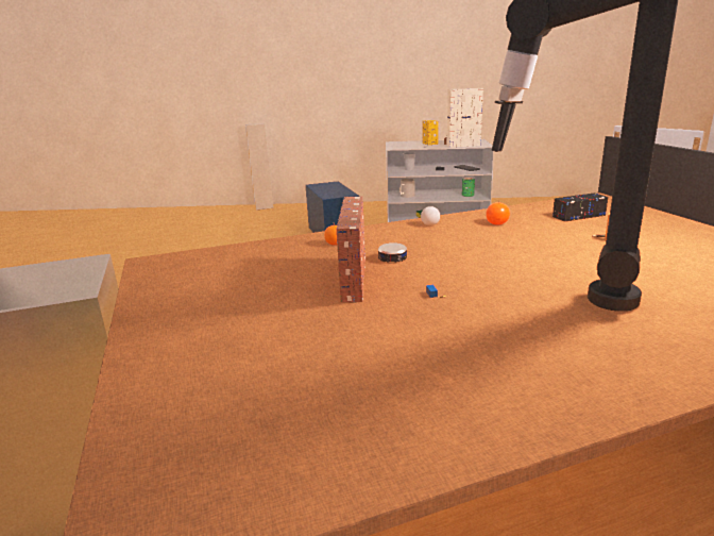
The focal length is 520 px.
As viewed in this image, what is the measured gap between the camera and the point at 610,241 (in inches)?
44.75

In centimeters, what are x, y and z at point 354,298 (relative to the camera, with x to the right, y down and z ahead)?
(-0.6, 7.4, 125.7)

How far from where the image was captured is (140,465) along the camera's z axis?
78.1cm

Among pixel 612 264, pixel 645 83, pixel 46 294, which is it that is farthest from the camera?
pixel 46 294

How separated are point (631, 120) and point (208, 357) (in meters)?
0.983

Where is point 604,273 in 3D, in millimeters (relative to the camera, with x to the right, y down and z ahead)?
(557, 14, 1144)

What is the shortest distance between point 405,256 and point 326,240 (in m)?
0.282

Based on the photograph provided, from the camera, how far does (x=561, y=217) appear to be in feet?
5.886

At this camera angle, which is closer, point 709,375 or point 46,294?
point 709,375

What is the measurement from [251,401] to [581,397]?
22.50 inches

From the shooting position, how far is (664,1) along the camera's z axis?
937mm

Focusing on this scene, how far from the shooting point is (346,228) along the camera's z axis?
3.915 ft

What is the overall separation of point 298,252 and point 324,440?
872mm

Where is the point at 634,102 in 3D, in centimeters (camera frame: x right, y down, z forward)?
(55.8, -33.2, 101.7)

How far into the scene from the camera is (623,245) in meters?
1.117

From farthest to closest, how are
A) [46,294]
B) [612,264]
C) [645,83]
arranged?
[46,294] → [612,264] → [645,83]

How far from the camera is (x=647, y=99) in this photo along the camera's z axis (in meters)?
1.002

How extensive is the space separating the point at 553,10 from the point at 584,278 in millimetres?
656

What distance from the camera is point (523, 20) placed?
1.056 meters

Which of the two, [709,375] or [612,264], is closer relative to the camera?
[709,375]

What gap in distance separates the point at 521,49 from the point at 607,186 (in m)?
1.216

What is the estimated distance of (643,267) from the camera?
1.379 m

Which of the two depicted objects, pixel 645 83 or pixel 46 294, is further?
pixel 46 294
